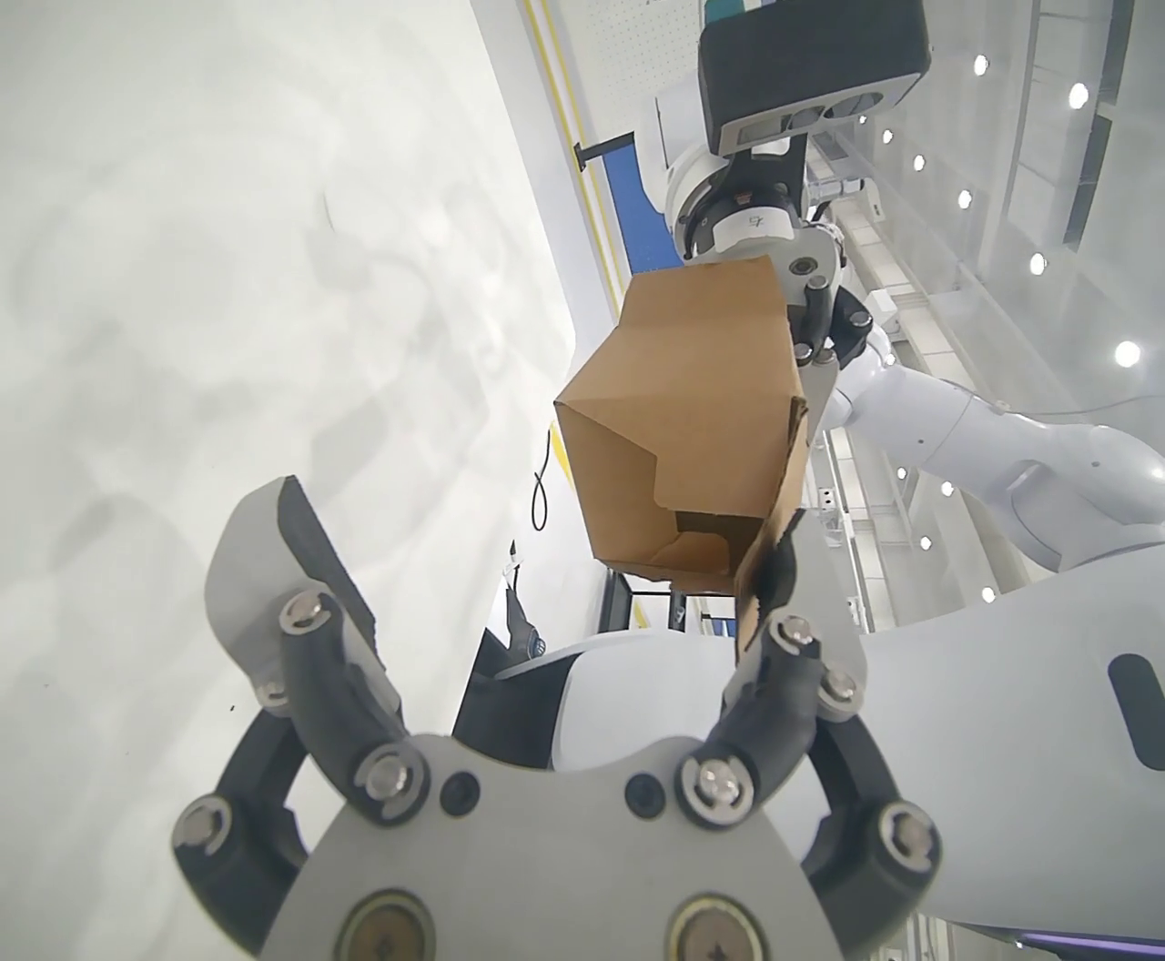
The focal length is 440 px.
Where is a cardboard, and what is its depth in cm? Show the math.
Location: (681, 421)
Edge pixels: (570, 466), (804, 421)
Size in pixels = √((804 − 570)² + (466 − 421)²) = 238 px
Physical size ≈ 7.6 cm
Distance from the camera = focal length × physical size ÷ size in pixels = 440 × 7.6 ÷ 238 = 14.1 cm
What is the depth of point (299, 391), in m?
0.227
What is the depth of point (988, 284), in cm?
398.2
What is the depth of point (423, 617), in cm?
31.3
